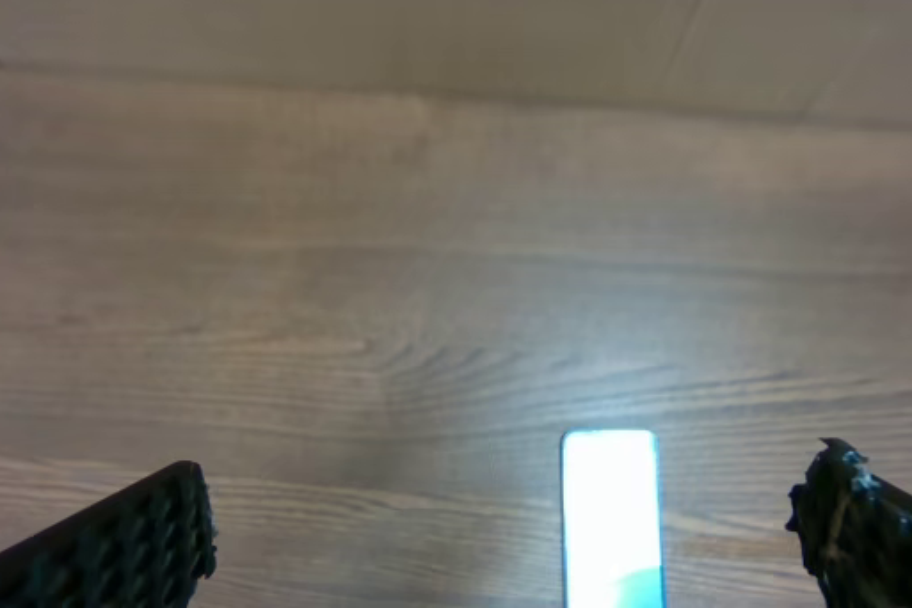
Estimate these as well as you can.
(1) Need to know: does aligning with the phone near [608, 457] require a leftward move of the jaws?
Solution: no
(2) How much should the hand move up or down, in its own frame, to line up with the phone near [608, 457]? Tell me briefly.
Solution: You'd move 25.9 cm down.
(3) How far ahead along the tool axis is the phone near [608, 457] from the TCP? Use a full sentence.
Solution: In the gripper's forward direction, the gap from the tips to the phone near [608, 457] measures 29.4 cm.
